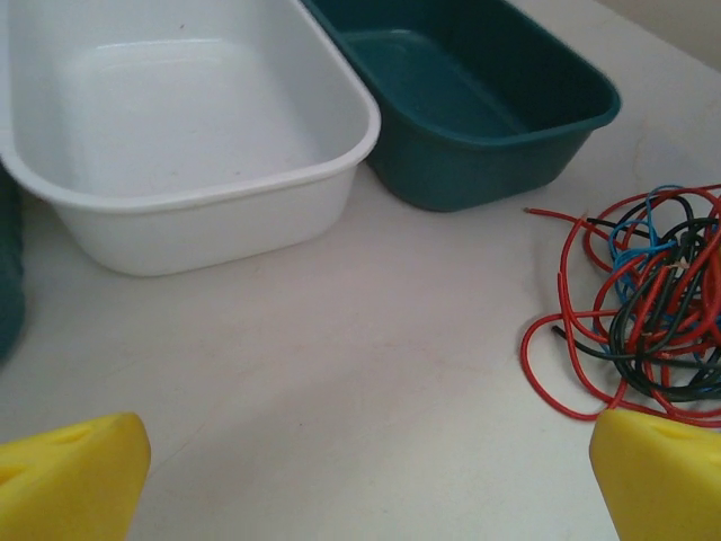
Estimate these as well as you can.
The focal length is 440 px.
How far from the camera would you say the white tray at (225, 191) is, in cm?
Close to 17.4 cm.
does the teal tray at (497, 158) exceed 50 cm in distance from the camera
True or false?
false
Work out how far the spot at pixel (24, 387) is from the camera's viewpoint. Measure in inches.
I'd say 7.0 in.
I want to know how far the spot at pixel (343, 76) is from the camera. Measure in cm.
Depth: 24.1 cm.
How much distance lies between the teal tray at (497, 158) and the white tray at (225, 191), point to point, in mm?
Roughly 144 mm in a straight line.
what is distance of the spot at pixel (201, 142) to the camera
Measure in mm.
Somewhere near 280 mm.
